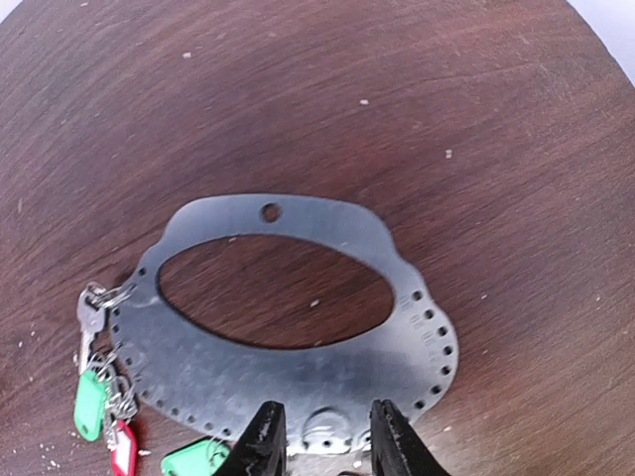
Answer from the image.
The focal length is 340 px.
Question: Scanning the photo from top to bottom, which of the key at column 91, row 317 or the green tag at column 91, row 397 would you reach first?
Answer: The key.

Question: Scrolling through this picture from its upper end, which of the green tag at column 91, row 397 or the key at column 91, row 317 do you come across first?
Answer: The key.

